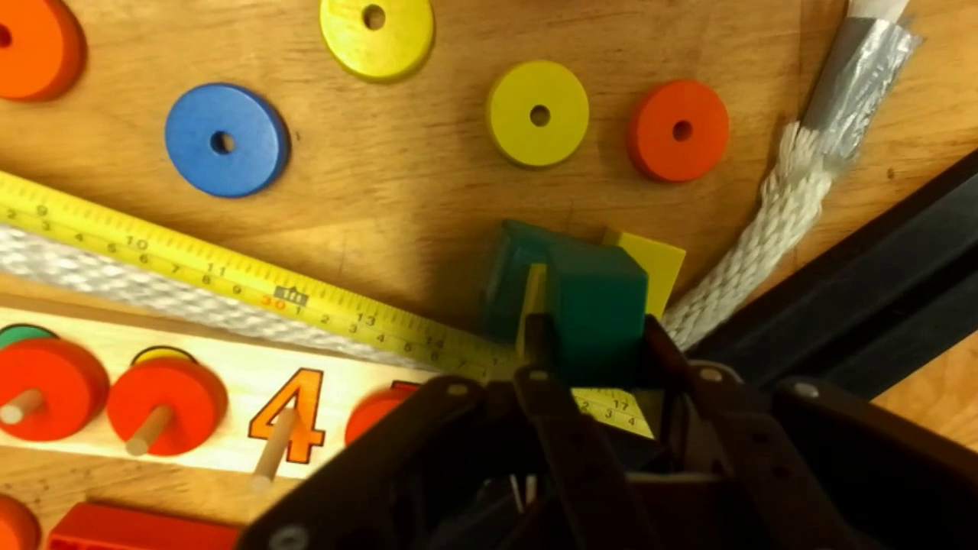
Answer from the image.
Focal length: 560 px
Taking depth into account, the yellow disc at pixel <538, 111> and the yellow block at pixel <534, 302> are 2.7in apart.
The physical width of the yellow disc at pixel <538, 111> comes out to 1.4in.
